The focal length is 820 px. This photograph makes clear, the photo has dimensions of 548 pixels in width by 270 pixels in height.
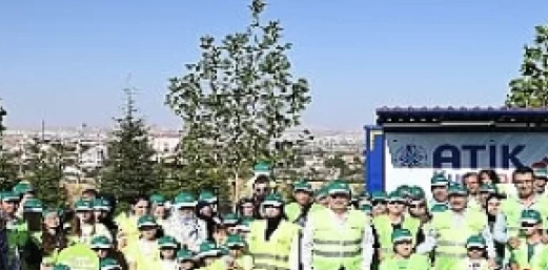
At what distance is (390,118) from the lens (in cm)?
1468

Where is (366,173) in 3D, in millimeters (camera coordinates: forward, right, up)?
(15144, 1714, -724)

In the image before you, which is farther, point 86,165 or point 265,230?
point 86,165

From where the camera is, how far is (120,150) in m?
22.3

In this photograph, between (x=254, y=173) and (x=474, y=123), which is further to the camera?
(x=474, y=123)

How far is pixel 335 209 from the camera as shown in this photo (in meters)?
8.19

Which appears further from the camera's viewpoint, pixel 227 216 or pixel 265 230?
pixel 227 216

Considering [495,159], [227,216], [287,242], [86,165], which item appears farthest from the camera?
[86,165]

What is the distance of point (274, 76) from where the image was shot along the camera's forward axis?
767 inches

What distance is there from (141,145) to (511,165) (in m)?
11.2

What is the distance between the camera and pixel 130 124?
22.5 metres

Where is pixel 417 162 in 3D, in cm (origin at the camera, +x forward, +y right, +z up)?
(1477, 258, -50)

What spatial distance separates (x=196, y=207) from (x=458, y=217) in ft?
10.1

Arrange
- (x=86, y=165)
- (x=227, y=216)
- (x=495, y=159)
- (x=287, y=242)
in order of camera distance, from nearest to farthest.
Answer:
(x=287, y=242), (x=227, y=216), (x=495, y=159), (x=86, y=165)

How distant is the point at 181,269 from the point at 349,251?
190cm

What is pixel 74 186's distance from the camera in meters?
42.3

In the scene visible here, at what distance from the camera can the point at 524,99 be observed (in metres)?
20.5

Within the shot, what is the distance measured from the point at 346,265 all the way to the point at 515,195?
2.94m

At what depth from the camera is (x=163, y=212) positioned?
989cm

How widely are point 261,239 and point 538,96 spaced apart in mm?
13671

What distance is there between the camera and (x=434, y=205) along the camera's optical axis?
9473 millimetres

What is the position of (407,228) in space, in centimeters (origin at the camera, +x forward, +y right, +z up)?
(890, 146, -102)

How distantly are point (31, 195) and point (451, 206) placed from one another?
467 centimetres
